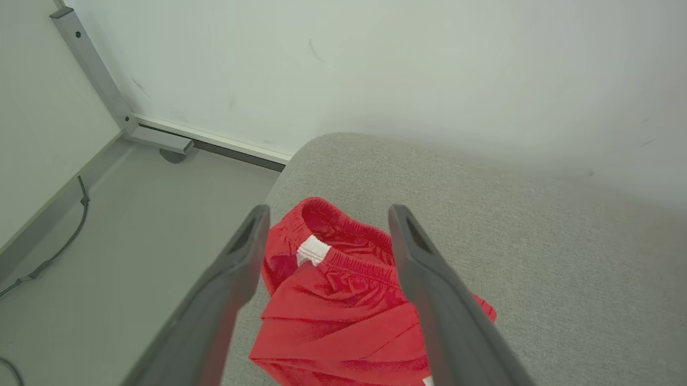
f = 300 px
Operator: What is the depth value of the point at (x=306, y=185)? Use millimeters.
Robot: 334 mm
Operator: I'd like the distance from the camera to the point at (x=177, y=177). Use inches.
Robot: 27 in
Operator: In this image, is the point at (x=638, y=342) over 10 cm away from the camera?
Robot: Yes
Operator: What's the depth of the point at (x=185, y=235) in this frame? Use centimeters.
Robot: 60 cm
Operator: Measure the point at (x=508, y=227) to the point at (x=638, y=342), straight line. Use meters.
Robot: 0.13 m
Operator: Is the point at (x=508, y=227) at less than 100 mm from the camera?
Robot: No
